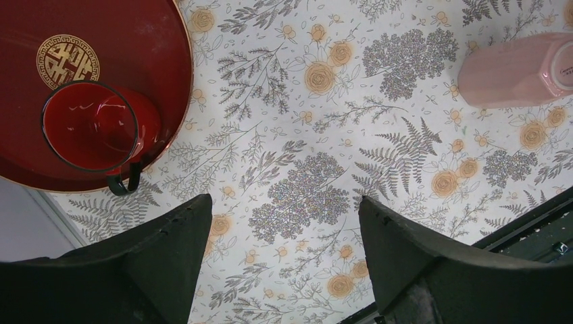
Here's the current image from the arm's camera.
If the handle gets towed away from the middle of the image, which side goes first, right or left?
Answer: left
If grasping right here misses the handle, was the gripper too far to the left or right in the camera view?
Answer: right
If rows were numbered upward starting from the bottom edge, which of the red mug or the handle would be in a higher-numbered row?
Answer: the red mug
When packing items in order from the camera's right side to its left side, would the gripper be packed before the red mug?
Answer: yes
With y measured downward from the top of the image, whose center has the lower y number, the red mug or the handle?
Answer: the red mug
